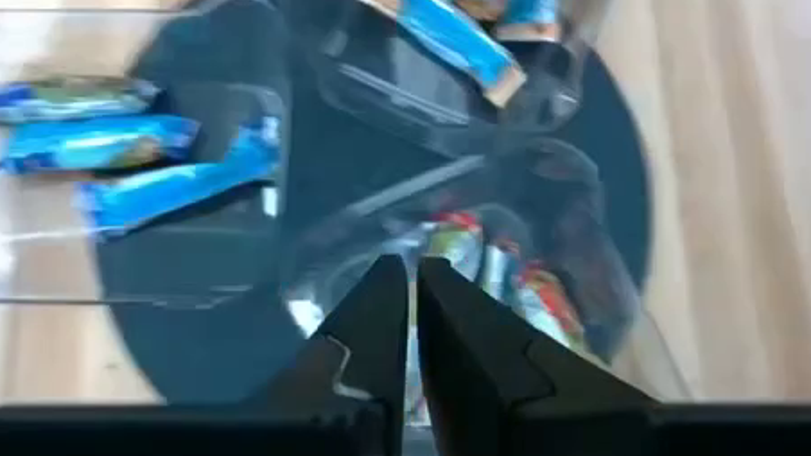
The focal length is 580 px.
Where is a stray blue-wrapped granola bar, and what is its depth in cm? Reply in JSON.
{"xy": [124, 140], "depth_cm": 37.2}
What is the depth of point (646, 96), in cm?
41.3
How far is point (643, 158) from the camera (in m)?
0.400
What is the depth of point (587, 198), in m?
0.392
